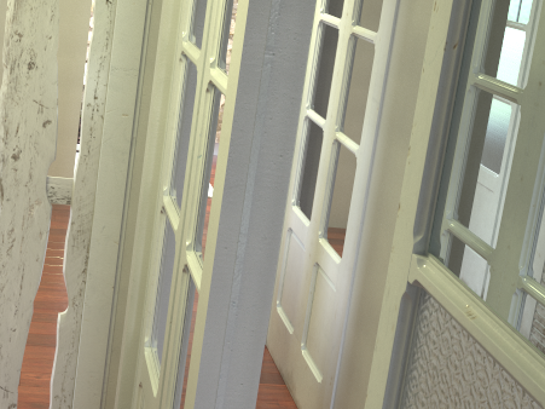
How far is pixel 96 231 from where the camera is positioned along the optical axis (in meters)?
3.58

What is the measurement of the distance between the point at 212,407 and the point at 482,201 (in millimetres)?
1072

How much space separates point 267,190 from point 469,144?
84cm

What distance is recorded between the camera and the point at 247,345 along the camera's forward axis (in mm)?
2023

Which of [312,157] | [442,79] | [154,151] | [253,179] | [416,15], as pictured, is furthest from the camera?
[312,157]

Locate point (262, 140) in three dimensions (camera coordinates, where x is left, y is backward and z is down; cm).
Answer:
(2, -192, -11)

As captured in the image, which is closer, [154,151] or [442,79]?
[442,79]

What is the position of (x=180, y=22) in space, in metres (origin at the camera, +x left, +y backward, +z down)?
(0.26, -2.96, -0.51)

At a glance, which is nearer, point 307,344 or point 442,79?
point 442,79

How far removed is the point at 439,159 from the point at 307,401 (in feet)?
11.1

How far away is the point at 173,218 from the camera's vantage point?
2.82m

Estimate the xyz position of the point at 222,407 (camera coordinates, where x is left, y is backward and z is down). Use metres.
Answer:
(0.10, -2.05, 0.38)

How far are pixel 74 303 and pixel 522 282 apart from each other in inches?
112

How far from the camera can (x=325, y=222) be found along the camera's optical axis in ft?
14.8

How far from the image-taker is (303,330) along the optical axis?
464 centimetres

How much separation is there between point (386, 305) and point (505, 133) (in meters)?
0.32

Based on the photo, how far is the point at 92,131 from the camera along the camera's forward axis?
3.53 metres

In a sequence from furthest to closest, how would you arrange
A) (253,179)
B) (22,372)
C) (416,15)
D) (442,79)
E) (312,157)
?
(312,157)
(22,372)
(416,15)
(253,179)
(442,79)

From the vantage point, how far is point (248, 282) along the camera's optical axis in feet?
6.53

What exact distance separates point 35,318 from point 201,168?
9.55ft

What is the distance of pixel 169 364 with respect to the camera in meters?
2.62

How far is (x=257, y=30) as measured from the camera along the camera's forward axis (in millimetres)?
1867

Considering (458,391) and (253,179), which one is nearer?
(458,391)
